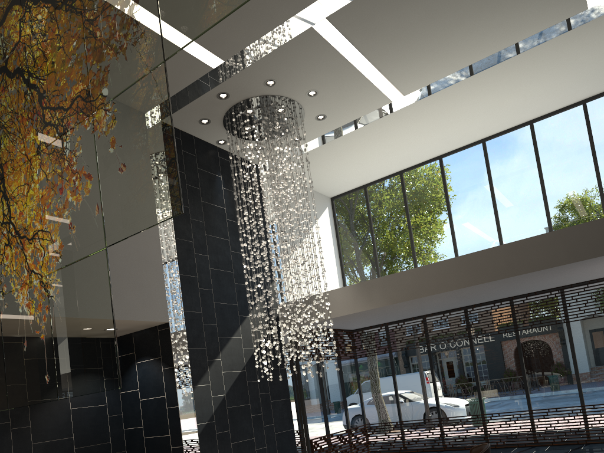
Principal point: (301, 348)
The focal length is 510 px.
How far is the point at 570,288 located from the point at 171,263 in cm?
686

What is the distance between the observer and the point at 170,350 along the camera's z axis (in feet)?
23.8

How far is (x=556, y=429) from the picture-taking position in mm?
9131

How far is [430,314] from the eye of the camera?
1042cm

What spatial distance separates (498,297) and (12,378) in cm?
863

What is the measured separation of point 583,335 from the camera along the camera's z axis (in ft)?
29.3

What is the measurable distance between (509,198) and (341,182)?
346 centimetres

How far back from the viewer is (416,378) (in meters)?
10.7

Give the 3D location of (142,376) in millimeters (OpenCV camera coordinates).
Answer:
(-2382, 408, 7594)

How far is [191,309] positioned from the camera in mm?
7653

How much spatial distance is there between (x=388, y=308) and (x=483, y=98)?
148 inches

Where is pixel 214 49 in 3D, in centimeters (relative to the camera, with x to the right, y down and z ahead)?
(-110, -374, 637)

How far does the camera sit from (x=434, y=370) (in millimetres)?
10454

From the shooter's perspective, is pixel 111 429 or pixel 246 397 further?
pixel 246 397

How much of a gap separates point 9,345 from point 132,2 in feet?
5.31

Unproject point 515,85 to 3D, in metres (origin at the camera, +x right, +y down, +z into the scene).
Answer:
(3.41, -4.20, 8.12)

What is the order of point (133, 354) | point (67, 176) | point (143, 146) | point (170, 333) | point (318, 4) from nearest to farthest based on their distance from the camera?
point (143, 146)
point (67, 176)
point (318, 4)
point (170, 333)
point (133, 354)

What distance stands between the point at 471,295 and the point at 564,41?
12.6 feet

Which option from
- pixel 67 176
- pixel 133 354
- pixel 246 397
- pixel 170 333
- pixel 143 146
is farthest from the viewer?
pixel 246 397

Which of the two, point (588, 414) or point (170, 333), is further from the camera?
point (588, 414)

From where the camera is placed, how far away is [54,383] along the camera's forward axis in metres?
2.26

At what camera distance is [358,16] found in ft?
20.1
